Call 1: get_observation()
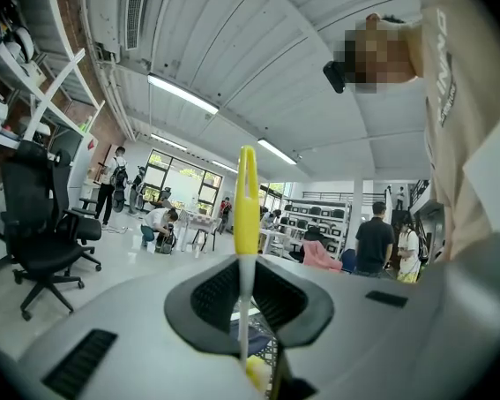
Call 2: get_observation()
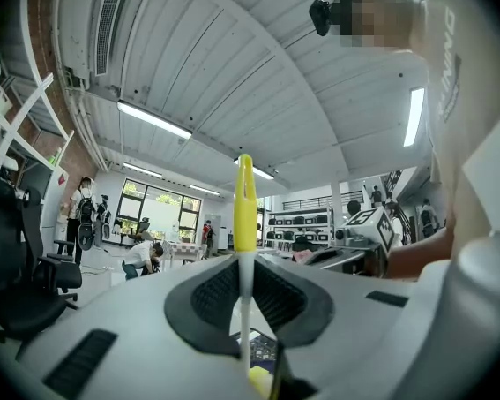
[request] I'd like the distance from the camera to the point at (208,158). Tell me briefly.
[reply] 3.17 metres or so.
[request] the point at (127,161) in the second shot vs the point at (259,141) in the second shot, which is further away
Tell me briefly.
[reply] Looks like the point at (127,161) in the second shot.
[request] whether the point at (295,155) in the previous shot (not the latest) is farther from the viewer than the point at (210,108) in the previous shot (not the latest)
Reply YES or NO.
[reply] YES
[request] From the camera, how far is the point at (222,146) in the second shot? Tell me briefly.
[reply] About 2.62 metres.
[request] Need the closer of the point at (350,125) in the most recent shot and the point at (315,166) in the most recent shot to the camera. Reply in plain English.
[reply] Looks like the point at (350,125) in the most recent shot.
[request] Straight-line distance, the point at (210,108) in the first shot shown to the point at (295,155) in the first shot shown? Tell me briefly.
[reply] ~2.44 metres
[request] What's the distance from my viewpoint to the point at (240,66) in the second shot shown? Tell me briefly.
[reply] Approximately 1.12 metres.
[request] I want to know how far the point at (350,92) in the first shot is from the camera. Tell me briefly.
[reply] Maybe 1.07 metres.
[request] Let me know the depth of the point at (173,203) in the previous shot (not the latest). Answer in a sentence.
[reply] I'd say 4.91 metres.
